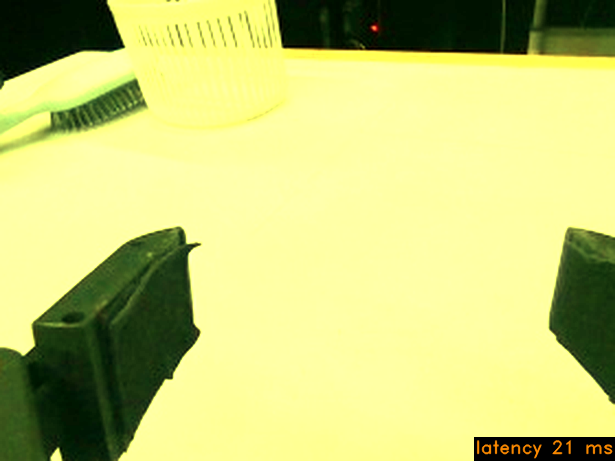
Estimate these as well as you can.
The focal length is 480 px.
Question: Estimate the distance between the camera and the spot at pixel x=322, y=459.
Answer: 15 cm

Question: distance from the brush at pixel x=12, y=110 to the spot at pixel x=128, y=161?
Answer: 14 cm

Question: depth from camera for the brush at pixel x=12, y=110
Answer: 41 cm

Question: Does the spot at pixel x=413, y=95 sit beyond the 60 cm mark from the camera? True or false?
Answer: False

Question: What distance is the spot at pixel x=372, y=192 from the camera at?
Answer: 27 cm

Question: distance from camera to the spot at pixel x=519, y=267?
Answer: 21 cm

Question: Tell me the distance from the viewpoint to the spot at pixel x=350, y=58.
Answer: 53 cm

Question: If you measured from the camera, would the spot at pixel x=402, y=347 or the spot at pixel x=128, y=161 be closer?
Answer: The spot at pixel x=402, y=347

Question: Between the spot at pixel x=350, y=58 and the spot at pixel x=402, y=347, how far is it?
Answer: 42 cm

